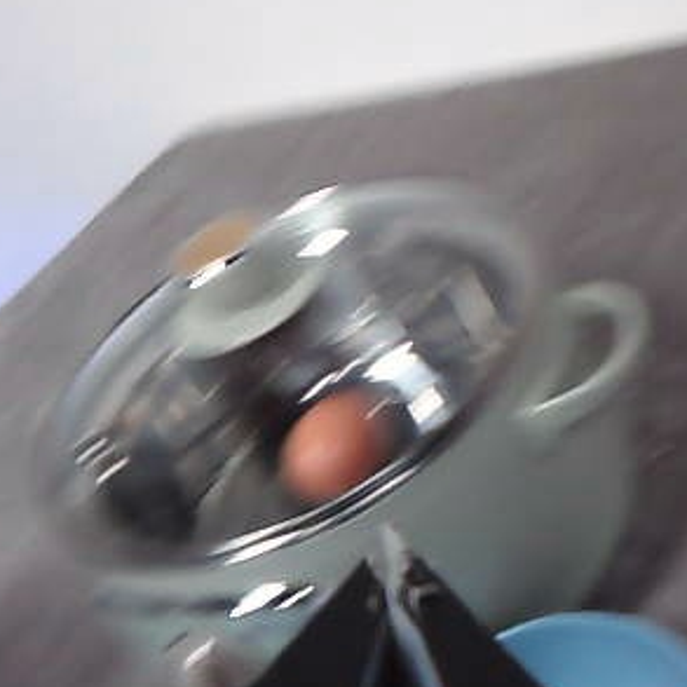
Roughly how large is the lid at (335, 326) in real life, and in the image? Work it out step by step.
True size ≈ 22.1 cm
Opposite edges: (86, 541), (483, 200)
Size in pixels = √((483 − 86)² + (541 − 200)²) = 523 px
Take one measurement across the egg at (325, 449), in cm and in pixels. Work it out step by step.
True size ≈ 5.6 cm
Opposite edges: (281, 480), (382, 412)
Size in pixels = √((382 − 281)² + (480 − 412)²) = 122 px
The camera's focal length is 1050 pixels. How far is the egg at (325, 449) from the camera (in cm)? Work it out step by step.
Depth = focal length × true size / size in pixels = 1050 × 5.6 / 122 = 48.2 cm
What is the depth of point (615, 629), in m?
0.376
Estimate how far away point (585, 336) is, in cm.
41.9
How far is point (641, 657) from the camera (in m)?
0.373
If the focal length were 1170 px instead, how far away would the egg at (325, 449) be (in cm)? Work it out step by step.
Depth = focal length × true size / size in pixels = 1170 × 5.6 / 122 = 53.7 cm
